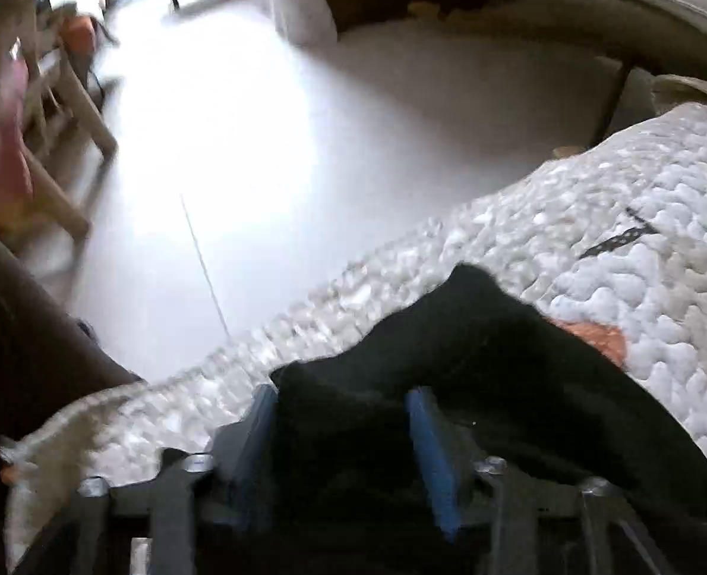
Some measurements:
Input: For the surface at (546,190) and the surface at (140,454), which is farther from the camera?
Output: the surface at (546,190)
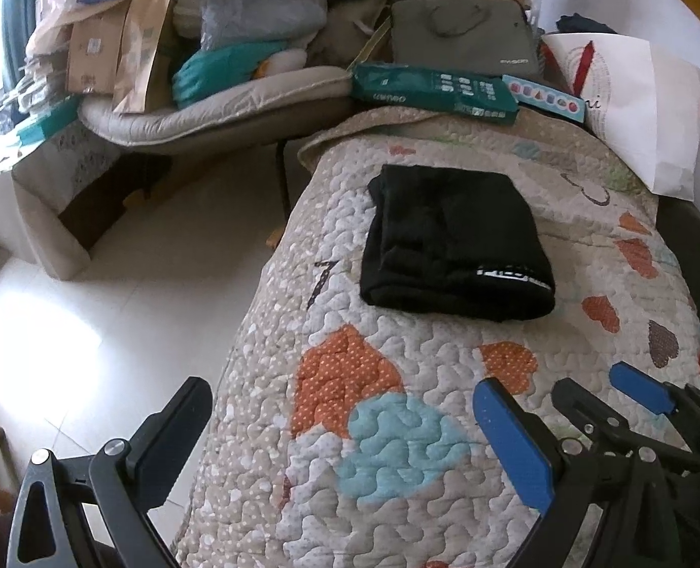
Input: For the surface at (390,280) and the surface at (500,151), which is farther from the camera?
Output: the surface at (500,151)
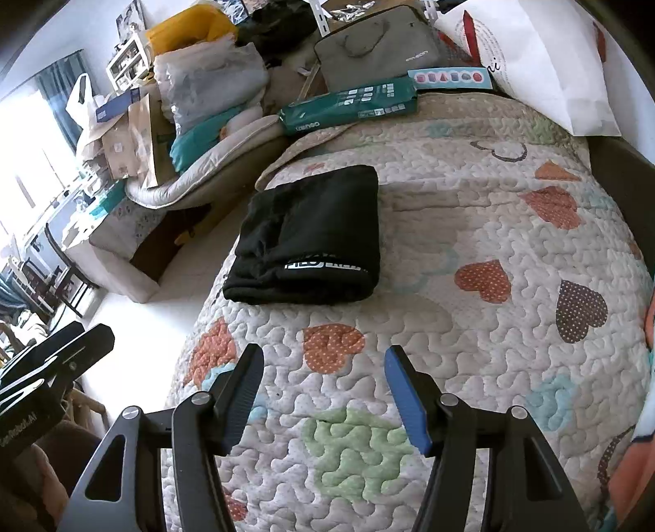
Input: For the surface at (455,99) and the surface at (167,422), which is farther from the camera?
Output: the surface at (455,99)
